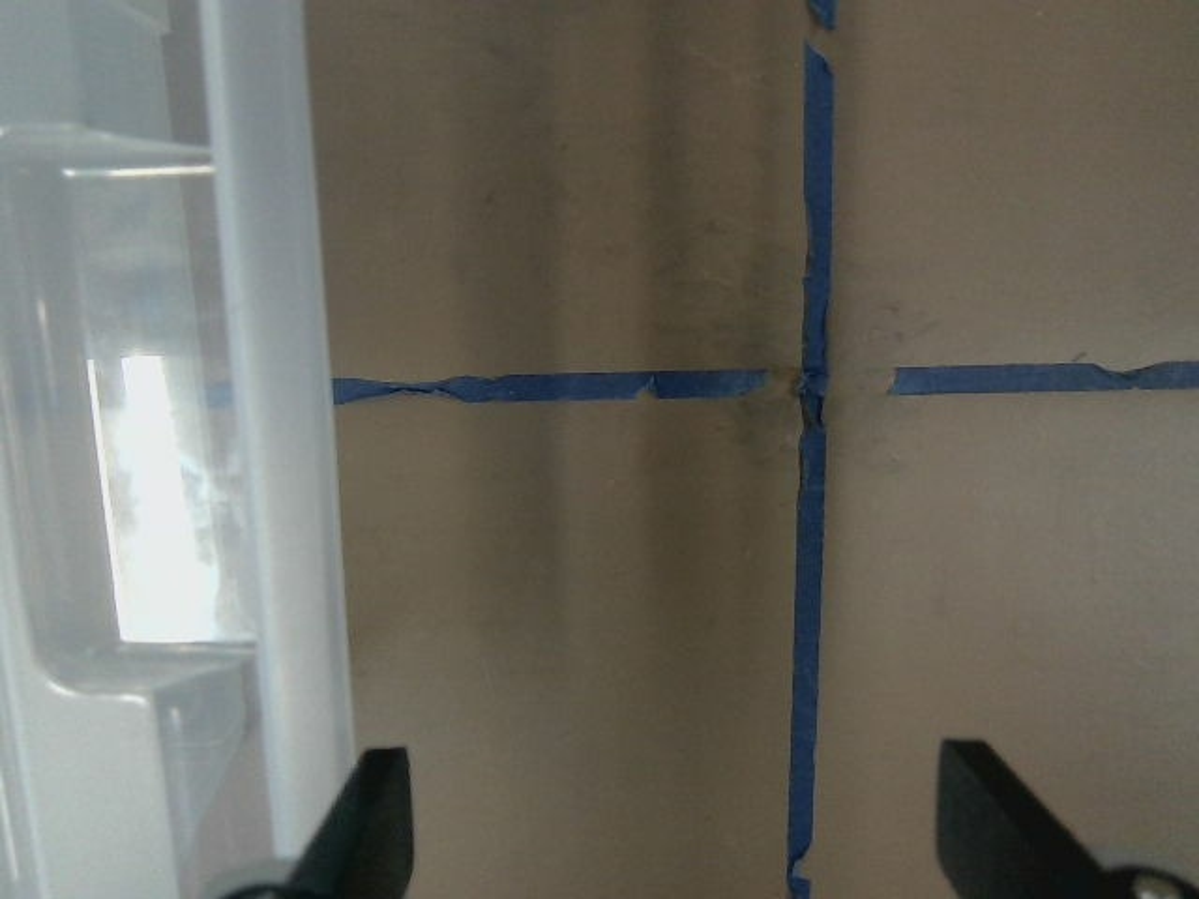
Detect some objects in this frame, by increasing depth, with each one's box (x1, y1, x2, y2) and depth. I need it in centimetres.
- blue tape: [787, 45, 834, 899], 29.2 cm
- blue tape: [890, 361, 1199, 395], 31.2 cm
- blue tape: [333, 369, 768, 405], 31.3 cm

